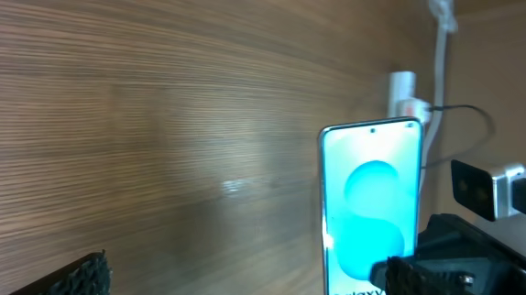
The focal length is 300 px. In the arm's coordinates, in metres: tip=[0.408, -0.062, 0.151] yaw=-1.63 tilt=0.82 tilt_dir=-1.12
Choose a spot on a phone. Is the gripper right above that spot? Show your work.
Phone: at (369, 149)
Spot straight below the gripper: (96, 195)
Error right in the image ≈ 0.112 m
Error up in the image ≈ 0.037 m
Image right, in the arm's axes = (cos(yaw), sin(yaw)) = (cos(-1.63), sin(-1.63)) = (-0.059, -0.998)
Image up, in the arm's axes = (-sin(yaw), cos(yaw)) = (0.998, -0.059)
Move = error right * image right + error up * image up = 0.112 * (-0.059, -0.998) + 0.037 * (0.998, -0.059) = (0.030, -0.114) m
New position = tip + move = (0.408, -0.062) + (0.030, -0.114) = (0.438, -0.176) m
Length of the move = sqrt(0.030^2 + (-0.114)^2) = 0.118 m
Lined up (within 0.02 m)? 0.118 >= 0.02, so no
